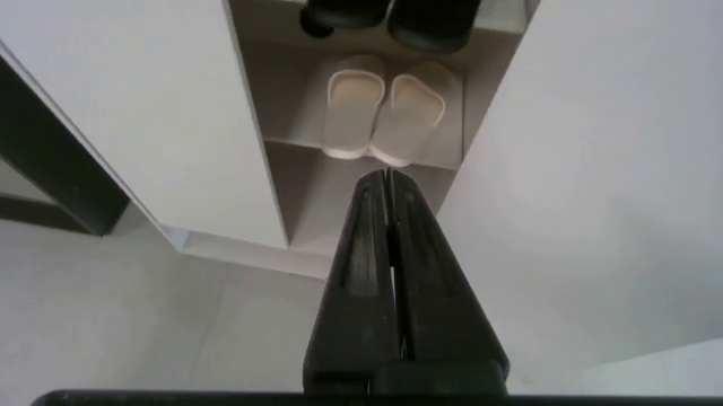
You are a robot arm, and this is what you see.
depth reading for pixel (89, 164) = 76cm.
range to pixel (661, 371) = 72cm.
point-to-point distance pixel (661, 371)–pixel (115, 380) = 106cm.
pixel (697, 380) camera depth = 71cm.
